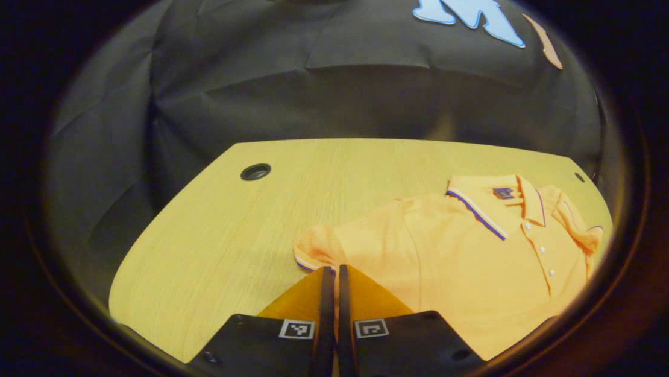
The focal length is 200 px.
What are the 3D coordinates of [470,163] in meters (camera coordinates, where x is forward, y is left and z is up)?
(0.293, -0.254, 0.050)

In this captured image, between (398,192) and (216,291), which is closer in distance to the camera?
(216,291)

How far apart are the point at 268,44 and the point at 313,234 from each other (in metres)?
0.46

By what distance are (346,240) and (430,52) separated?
0.43 meters

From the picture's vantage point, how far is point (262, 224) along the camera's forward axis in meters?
0.21

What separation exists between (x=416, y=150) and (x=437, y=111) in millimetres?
126

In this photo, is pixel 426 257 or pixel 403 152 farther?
pixel 403 152

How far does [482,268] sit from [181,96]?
0.79 metres

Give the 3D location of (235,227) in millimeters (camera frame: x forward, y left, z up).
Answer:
(207, 118, -54)

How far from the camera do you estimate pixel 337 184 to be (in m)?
0.27

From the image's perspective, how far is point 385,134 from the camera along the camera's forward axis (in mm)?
410

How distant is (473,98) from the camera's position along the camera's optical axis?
30.5cm

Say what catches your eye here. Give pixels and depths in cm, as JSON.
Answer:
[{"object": "wooden desk", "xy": [219, 231], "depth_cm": 20.0}, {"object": "orange shirt", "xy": [466, 250], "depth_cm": 15.3}]

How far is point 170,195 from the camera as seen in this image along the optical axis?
59.0cm

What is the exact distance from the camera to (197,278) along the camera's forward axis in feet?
0.46

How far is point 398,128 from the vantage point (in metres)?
0.40

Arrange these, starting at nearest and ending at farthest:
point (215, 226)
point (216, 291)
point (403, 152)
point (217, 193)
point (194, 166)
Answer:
1. point (216, 291)
2. point (215, 226)
3. point (217, 193)
4. point (403, 152)
5. point (194, 166)

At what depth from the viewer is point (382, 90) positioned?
1.132ft
